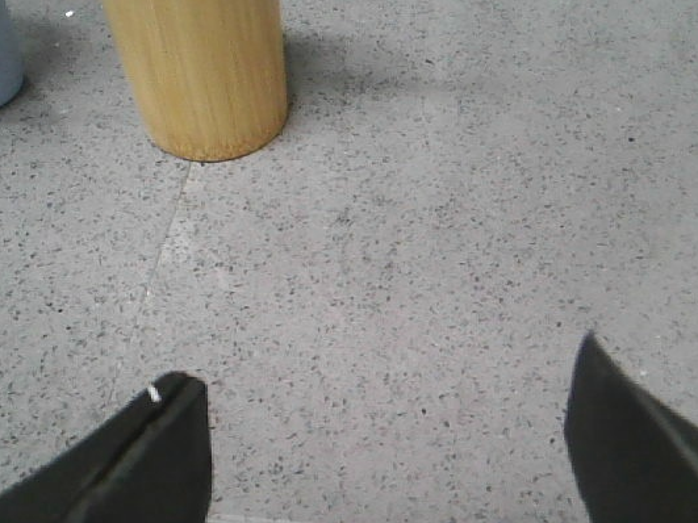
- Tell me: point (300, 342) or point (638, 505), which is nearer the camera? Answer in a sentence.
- Point (638, 505) is closer to the camera.
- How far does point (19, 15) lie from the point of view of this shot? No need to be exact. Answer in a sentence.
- It's about 42 centimetres away.
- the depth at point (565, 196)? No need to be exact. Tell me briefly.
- Roughly 33 centimetres.
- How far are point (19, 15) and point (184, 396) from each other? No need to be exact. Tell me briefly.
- Just about 41 centimetres.
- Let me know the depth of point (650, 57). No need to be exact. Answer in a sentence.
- The camera is 40 centimetres from point (650, 57).
